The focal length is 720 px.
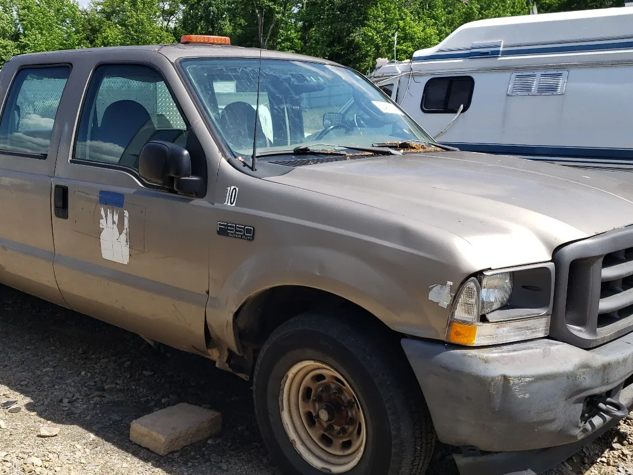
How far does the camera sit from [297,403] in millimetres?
3285

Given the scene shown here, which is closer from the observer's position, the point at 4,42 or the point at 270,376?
the point at 270,376

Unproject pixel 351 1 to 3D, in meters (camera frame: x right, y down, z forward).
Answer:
(2.02, -13.92, 42.81)

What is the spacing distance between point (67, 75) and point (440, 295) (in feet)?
9.44

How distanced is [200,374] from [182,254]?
4.76ft

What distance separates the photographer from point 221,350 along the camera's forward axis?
143 inches

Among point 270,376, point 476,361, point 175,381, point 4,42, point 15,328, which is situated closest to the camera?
point 476,361

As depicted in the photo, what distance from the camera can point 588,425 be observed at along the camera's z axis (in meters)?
2.93

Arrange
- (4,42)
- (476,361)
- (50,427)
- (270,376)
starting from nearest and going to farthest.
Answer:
(476,361)
(270,376)
(50,427)
(4,42)

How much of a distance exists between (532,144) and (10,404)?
22.1ft

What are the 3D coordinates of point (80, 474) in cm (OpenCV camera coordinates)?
(-114, 114, 342)

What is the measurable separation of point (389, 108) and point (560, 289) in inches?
83.9

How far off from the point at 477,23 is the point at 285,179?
23.6 ft

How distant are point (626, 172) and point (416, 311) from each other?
6174mm

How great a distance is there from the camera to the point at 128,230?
381 centimetres

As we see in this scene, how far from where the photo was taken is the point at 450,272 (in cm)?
266

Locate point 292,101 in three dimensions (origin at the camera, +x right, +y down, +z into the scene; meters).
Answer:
(-0.14, -0.75, 3.98)

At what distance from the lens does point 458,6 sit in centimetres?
4272

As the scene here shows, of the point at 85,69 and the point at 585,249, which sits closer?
the point at 585,249

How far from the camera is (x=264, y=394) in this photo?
333cm

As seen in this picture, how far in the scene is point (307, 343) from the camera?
3084mm

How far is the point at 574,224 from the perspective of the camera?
2.97 metres

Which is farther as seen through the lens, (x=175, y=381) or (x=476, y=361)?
(x=175, y=381)
